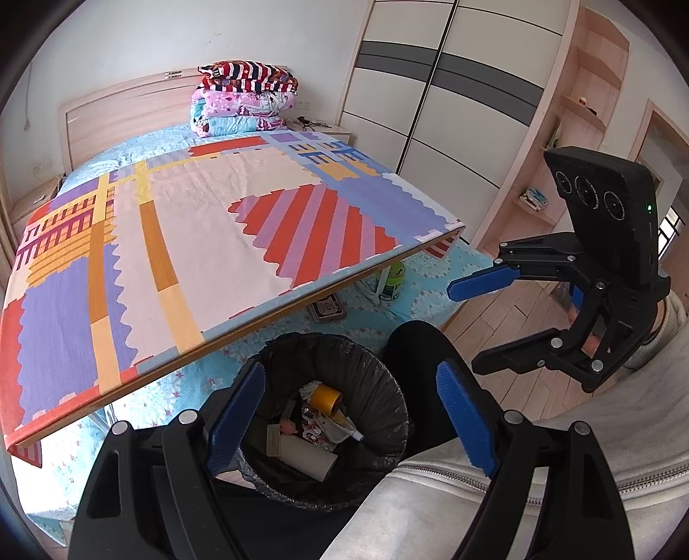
distance from camera to the cloth-covered counter located at 193,223? Roughly is fine. 11 inches
How much deeper does the surface at 303,95 sit in the image than the black-lined trash bin located at 387,387? Roughly is fine. 56 inches
What's the z-distance of the surface at 398,287 from the camera? Roughly is fine. 26 inches
Distance of the cloth-covered counter located at 193,223 relative to the yellow tape roll located at 326,398? Roughly is fine. 13 inches
